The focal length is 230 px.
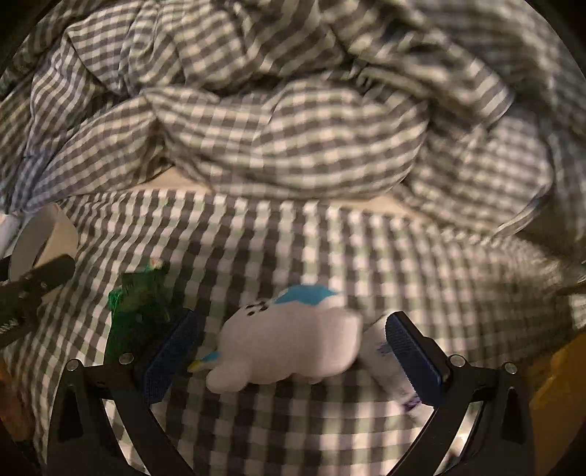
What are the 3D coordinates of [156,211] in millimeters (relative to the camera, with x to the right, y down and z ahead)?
(-118, -30, 169)

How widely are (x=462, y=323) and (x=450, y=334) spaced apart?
0.017 m

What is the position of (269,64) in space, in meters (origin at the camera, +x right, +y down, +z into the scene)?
(-0.019, -0.145, 0.138)

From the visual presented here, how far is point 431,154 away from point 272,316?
0.652 ft

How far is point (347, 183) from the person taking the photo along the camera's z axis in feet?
0.561

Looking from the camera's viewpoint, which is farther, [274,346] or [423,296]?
[423,296]

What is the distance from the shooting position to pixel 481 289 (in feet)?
0.467

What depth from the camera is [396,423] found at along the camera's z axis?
0.290ft

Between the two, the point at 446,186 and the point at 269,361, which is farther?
the point at 446,186

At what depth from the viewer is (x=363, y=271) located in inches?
5.99

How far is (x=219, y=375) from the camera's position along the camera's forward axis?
76 mm

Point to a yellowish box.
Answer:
[560, 370]

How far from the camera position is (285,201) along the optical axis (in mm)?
180

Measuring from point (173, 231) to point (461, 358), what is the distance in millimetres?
193

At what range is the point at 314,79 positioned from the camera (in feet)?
0.499

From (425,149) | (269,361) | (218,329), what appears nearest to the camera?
(269,361)

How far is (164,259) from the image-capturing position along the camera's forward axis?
0.469 feet

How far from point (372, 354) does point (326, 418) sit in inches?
1.80

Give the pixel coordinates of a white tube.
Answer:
(385, 352)

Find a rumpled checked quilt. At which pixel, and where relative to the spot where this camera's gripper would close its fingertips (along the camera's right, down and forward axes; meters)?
(293, 128), offset (-0.001, -0.129, 0.033)

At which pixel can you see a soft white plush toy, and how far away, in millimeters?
[289,348], 82 millimeters
